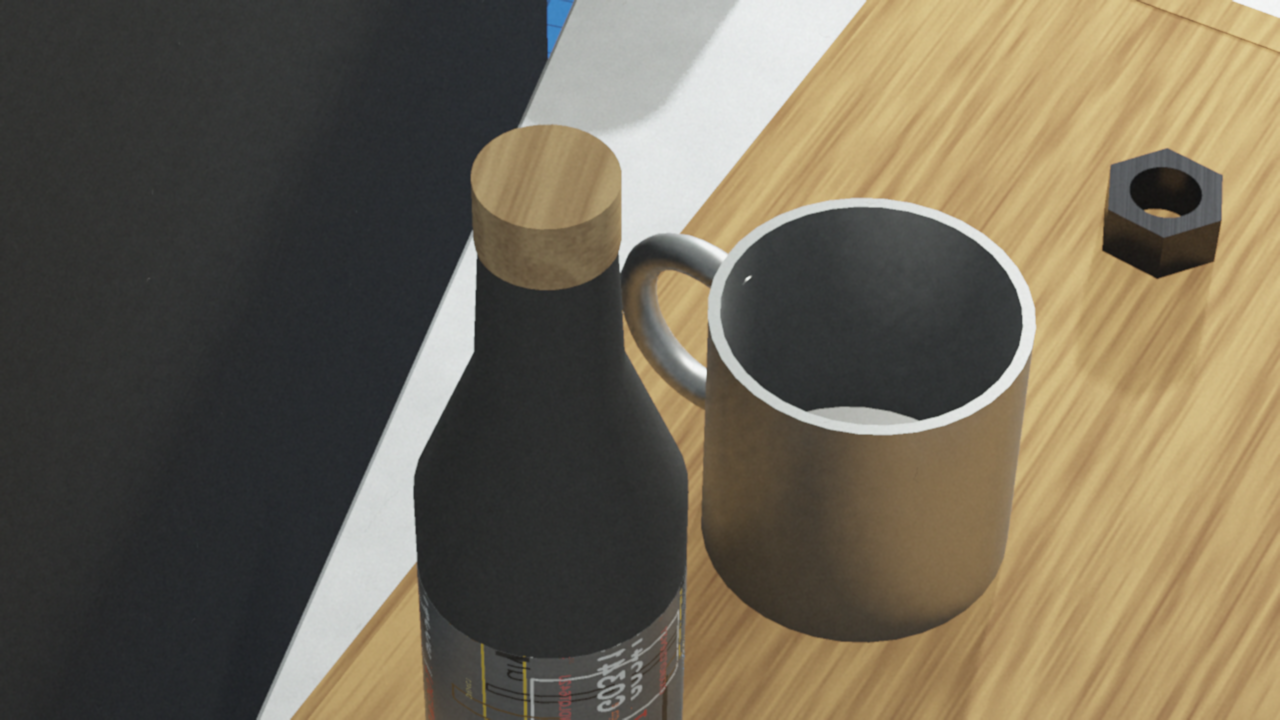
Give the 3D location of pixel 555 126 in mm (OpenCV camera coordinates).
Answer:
(-17, -47, 711)

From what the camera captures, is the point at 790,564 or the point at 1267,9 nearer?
the point at 790,564

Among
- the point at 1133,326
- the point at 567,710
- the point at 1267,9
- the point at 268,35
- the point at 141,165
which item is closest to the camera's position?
the point at 567,710

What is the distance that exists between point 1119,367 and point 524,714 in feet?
0.880

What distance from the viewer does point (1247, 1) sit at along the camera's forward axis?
5.045 ft

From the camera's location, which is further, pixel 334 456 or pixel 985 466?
pixel 334 456

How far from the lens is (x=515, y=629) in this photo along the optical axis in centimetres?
75.9

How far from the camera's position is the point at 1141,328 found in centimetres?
99.3

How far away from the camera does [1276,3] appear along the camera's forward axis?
1.537 meters

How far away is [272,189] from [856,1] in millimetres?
288

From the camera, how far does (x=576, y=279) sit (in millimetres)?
703

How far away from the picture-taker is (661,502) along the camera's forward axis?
0.755 metres

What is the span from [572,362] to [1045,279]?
12.41 inches

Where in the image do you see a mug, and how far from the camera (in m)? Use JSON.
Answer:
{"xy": [861, 356], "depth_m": 0.952}

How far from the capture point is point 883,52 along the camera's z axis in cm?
107.1

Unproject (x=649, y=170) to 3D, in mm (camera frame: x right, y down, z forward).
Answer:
(4, -79, 1474)

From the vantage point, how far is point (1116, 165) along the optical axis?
101.4cm
